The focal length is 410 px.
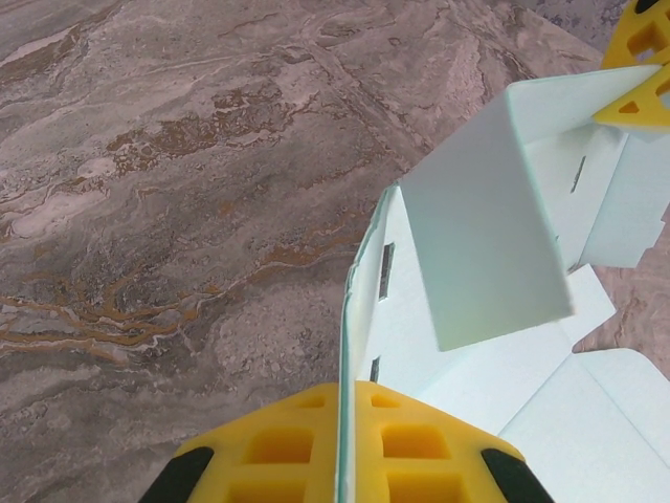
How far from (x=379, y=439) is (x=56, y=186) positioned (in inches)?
7.91

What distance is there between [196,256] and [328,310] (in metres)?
0.07

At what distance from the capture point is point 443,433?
2.64 inches

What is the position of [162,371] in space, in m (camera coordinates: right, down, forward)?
(-0.073, 0.049, 0.168)

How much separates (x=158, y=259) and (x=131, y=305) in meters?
0.03

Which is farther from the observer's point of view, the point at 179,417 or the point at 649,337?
the point at 649,337

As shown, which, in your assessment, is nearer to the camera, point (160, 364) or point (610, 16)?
point (160, 364)

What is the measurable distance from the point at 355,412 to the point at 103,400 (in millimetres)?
128

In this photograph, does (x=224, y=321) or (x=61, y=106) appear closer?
(x=224, y=321)

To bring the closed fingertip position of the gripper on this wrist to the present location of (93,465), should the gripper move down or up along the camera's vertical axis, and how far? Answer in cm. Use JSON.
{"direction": "down", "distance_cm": 4.1}

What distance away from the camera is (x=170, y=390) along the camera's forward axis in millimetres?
165

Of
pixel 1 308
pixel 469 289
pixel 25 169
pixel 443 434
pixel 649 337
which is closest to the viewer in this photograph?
pixel 443 434

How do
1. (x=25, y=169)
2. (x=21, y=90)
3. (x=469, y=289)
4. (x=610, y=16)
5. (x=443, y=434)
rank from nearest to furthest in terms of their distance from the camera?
1. (x=443, y=434)
2. (x=469, y=289)
3. (x=25, y=169)
4. (x=21, y=90)
5. (x=610, y=16)

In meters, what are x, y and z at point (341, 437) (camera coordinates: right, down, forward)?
(0.000, 0.030, 0.065)

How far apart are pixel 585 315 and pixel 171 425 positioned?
0.794 feet

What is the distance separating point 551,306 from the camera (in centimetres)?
9.4

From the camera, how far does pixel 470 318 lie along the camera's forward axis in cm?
10.8

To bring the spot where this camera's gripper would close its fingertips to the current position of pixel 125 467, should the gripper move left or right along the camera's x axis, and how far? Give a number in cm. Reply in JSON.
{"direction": "left", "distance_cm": 7.9}

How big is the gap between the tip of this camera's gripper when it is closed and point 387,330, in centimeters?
4.1

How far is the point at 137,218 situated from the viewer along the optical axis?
0.652ft

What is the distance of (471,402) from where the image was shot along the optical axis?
7.79 inches

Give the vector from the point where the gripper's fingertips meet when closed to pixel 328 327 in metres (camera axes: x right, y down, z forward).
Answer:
(-0.007, 0.002, 0.108)

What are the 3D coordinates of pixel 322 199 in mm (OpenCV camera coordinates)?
(-10, -31, 241)

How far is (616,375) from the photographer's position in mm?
238

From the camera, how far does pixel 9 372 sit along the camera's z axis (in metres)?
0.15

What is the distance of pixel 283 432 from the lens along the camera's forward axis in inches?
2.77

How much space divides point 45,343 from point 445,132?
0.28 m
